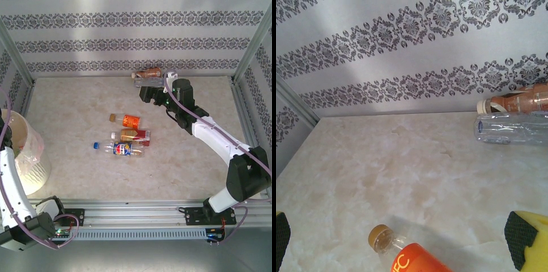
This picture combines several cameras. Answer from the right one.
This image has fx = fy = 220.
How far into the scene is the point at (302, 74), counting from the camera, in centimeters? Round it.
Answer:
63 centimeters
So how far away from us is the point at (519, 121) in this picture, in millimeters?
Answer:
385 millimeters
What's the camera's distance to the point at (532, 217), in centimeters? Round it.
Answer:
9 centimeters
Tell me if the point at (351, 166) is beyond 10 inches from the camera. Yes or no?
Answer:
Yes
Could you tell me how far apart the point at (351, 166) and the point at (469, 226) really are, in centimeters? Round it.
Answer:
31 centimeters
